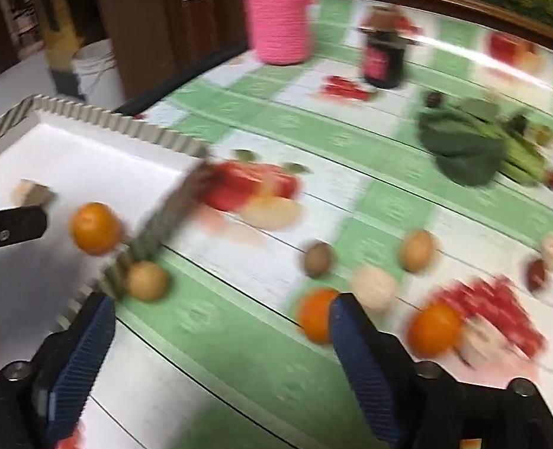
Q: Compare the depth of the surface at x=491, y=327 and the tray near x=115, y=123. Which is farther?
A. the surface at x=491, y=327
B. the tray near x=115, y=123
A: B
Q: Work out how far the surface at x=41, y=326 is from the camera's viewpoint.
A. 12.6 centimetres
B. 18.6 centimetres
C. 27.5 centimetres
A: B
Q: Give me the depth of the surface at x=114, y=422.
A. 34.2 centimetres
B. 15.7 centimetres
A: B
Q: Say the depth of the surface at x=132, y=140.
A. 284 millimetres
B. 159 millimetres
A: A
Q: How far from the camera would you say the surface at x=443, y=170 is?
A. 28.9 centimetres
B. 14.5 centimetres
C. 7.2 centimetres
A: A
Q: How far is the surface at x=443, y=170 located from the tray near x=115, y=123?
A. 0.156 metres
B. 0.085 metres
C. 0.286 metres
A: C
